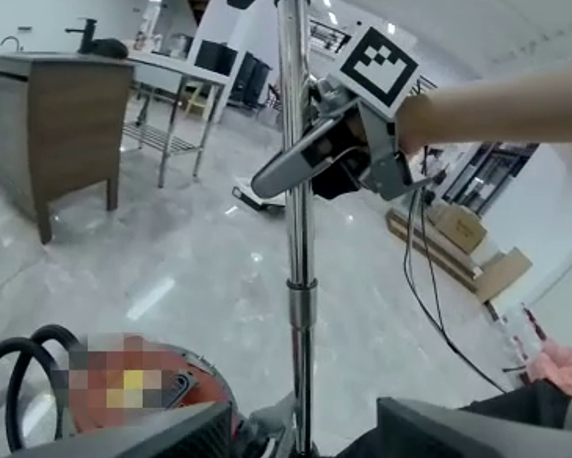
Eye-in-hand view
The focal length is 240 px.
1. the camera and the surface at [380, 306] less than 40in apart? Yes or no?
No.
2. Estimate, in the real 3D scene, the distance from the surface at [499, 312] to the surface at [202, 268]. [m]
Approx. 3.863m.
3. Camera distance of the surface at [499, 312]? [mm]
Approx. 2526mm.
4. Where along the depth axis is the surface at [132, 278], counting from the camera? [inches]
Approx. 35.6in.
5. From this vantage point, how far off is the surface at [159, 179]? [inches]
Approx. 61.8in.
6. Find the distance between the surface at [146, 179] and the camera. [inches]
Approx. 63.4in.
